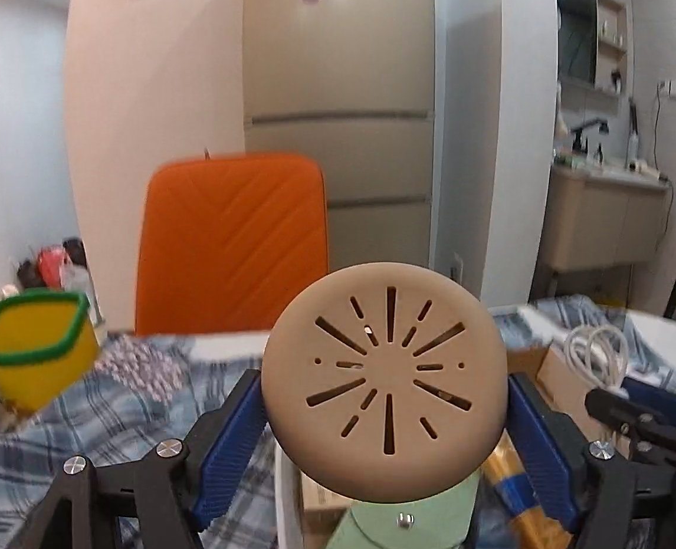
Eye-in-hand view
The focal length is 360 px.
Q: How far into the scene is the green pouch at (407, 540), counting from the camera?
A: Approx. 16 centimeters.
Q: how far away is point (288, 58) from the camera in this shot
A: Approx. 81 centimeters.
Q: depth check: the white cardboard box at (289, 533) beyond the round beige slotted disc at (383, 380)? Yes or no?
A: Yes.
